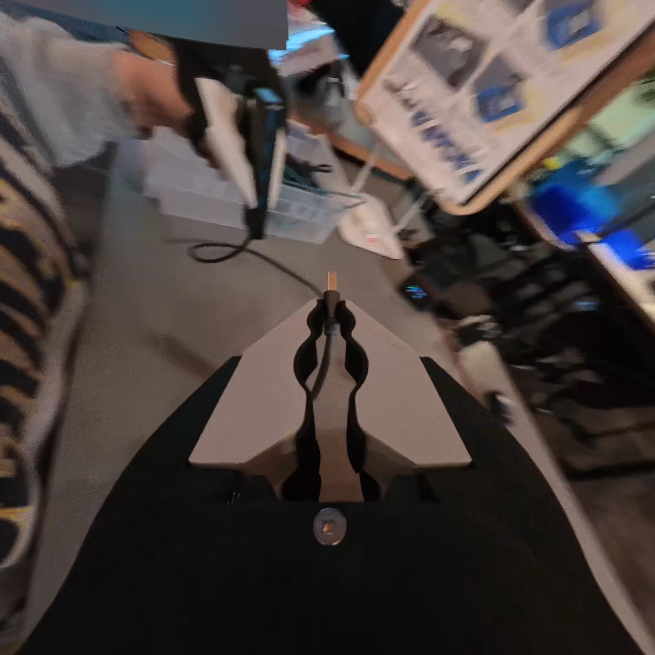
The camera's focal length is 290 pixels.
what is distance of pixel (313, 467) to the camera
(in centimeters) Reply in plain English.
32.4 centimetres.
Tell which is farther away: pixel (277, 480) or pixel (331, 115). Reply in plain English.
Pixel (331, 115).
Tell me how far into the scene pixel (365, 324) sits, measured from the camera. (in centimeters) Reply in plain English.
Roughly 11.3 centimetres.
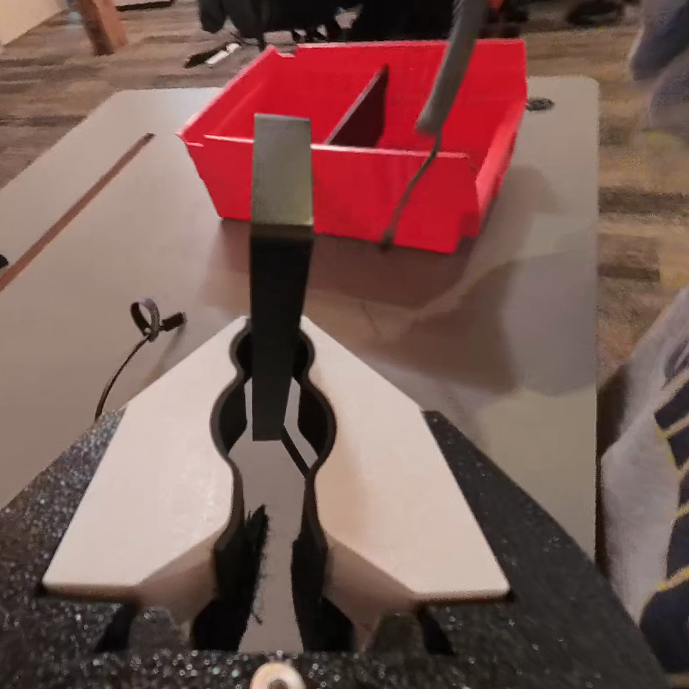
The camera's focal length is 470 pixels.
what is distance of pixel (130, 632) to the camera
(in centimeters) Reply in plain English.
5.5 centimetres.
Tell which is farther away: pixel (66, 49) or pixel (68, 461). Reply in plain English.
Pixel (66, 49).
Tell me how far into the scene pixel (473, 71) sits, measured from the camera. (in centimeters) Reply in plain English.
Roughly 52.7 centimetres.
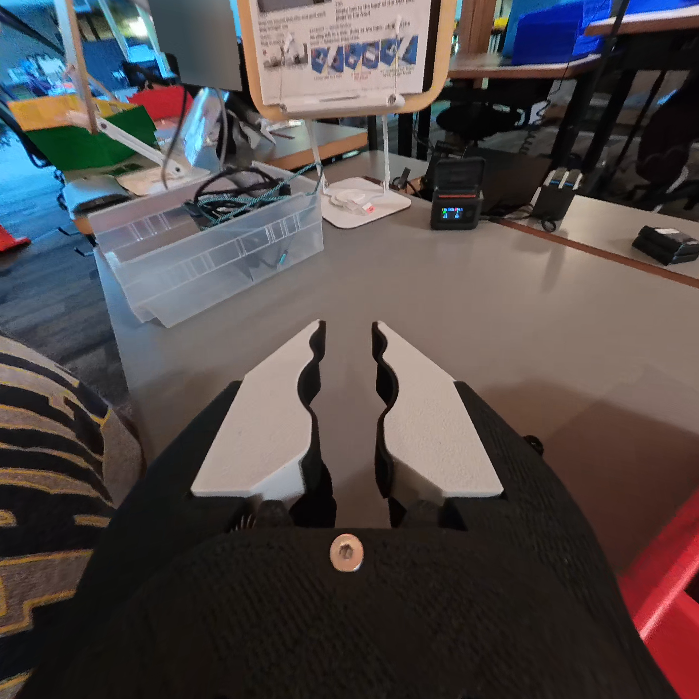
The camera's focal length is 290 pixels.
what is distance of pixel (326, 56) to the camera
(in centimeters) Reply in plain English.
46.3 centimetres.
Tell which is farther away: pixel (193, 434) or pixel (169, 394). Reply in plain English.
Pixel (169, 394).
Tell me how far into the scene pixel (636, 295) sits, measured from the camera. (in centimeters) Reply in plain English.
Roughly 34.3 centimetres.
